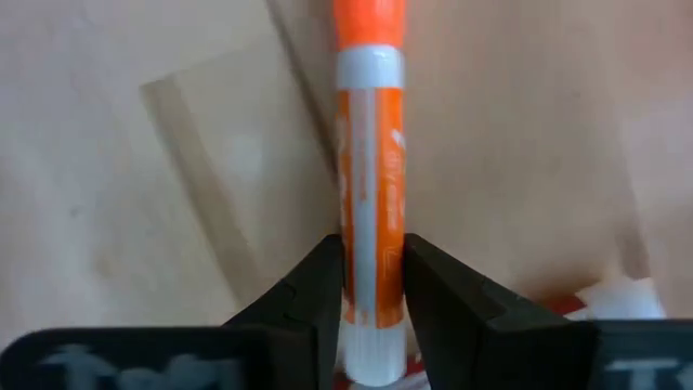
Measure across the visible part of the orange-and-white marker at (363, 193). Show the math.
Real span ~ 1.7 cm
Edges: (340, 193), (404, 193)
Span in the image = 404 - 340 = 64 px
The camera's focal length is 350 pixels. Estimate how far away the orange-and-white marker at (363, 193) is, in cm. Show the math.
Depth = focal length * real span / span in the image = 350 * 1.7 / 64 = 9.3 cm
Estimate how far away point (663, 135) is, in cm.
10.6
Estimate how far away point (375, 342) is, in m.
0.098
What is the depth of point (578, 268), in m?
0.113
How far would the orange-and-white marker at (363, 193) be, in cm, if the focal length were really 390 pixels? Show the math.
Depth = focal length * real span / span in the image = 390 * 1.7 / 64 = 10.4 cm
